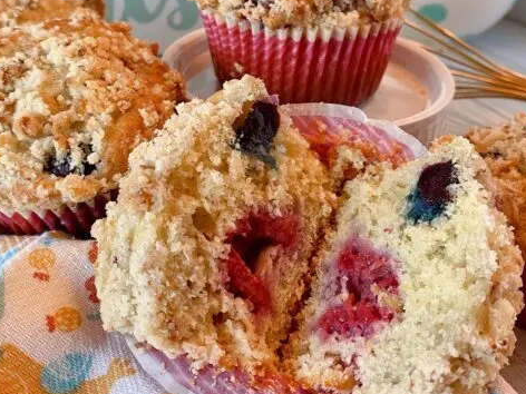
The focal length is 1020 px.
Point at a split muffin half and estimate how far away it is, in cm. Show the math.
Position in the image: (215, 230)
Endpoints: (173, 355), (262, 84)
Size in the image = sqrt((262 - 173)**2 + (355 - 84)**2) = 285 px
Physical size ~ 7.8 cm
Depth = focal length * physical size / size in the image = 1020 * 7.8 / 285 = 27.9 cm
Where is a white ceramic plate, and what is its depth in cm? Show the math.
Position in the image: (393, 99)
Endpoints: (164, 57), (451, 97)
Size in the image = sqrt((451 - 164)**2 + (97 - 57)**2) = 290 px
Physical size ~ 12.4 cm
Depth = focal length * physical size / size in the image = 1020 * 12.4 / 290 = 43.6 cm
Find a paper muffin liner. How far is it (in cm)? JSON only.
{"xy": [273, 387], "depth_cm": 25.9}
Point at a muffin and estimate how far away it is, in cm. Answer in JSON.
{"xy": [412, 296], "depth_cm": 27.1}
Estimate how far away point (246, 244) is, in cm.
28.5
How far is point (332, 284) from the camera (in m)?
0.290
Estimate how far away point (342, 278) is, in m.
0.289
